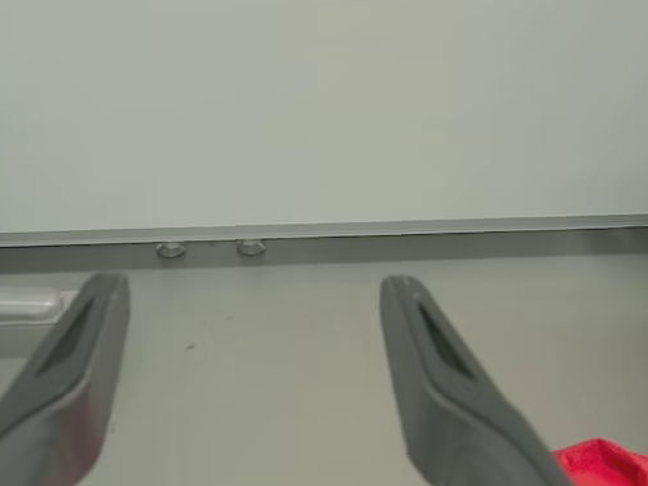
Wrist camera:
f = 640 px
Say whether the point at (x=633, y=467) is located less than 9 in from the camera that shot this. nope
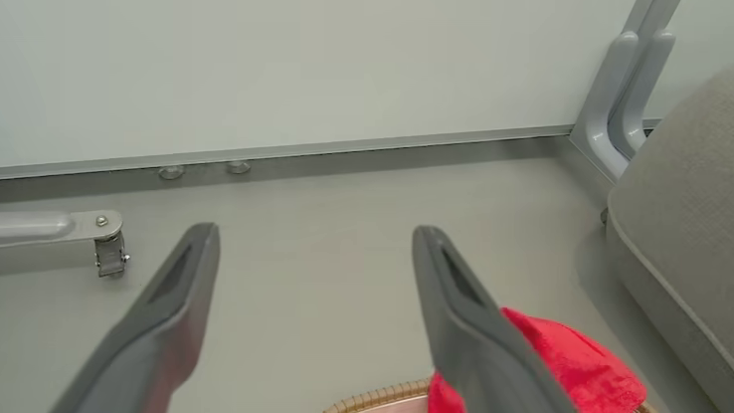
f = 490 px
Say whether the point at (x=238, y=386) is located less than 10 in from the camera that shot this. nope
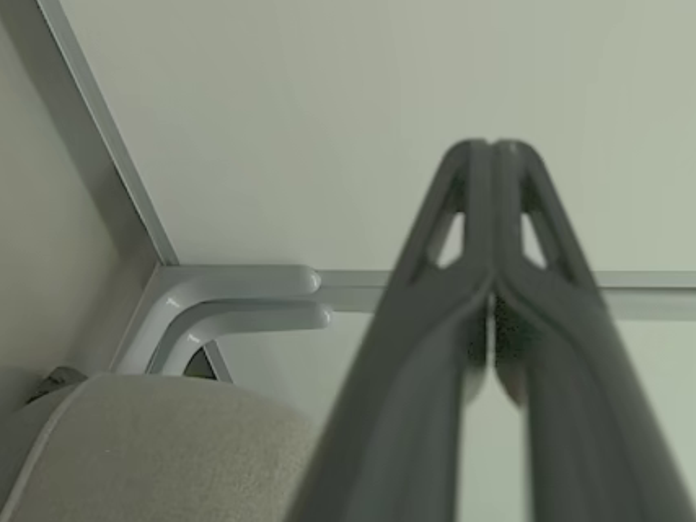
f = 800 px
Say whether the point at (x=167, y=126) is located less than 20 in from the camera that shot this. nope
